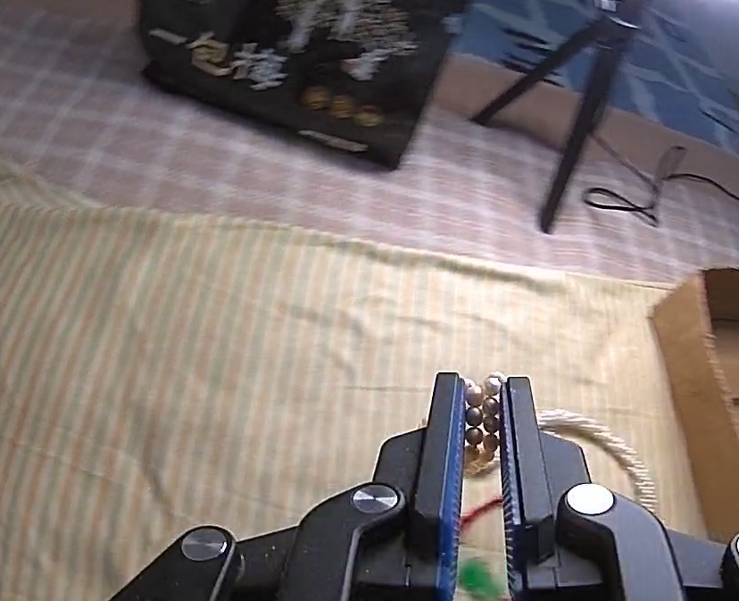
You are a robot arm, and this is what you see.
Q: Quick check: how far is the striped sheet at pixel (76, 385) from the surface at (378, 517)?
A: Somewhere around 24.7 centimetres.
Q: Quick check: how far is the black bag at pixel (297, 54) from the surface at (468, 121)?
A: Somewhere around 18.6 centimetres.
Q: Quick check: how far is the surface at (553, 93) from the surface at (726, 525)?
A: Somewhere around 46.0 centimetres.
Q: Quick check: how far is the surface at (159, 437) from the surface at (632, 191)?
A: Somewhere around 46.0 centimetres.
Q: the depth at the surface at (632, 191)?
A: About 48.5 centimetres from the camera.
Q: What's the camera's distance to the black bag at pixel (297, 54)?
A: Somewhere near 35.3 centimetres.
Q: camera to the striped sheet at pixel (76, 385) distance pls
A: Looks like 26.6 centimetres.
